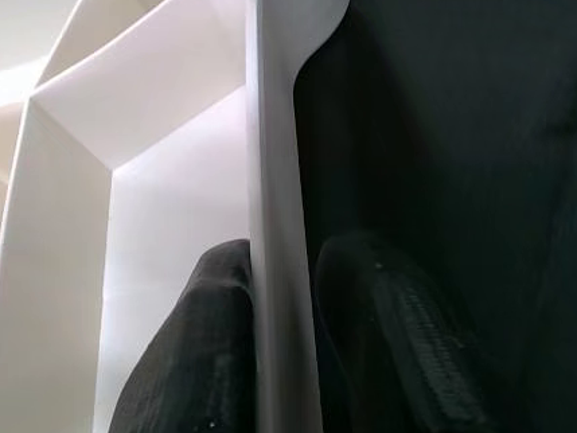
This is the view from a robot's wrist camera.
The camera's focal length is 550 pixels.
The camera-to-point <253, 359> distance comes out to 6.8 centimeters.
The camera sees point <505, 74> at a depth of 13.7 centimeters.
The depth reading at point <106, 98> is 14.4 centimeters.
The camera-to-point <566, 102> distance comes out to 12.9 centimeters.
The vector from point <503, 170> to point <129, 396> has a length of 9.7 centimeters.
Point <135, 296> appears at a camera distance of 13.9 centimeters.
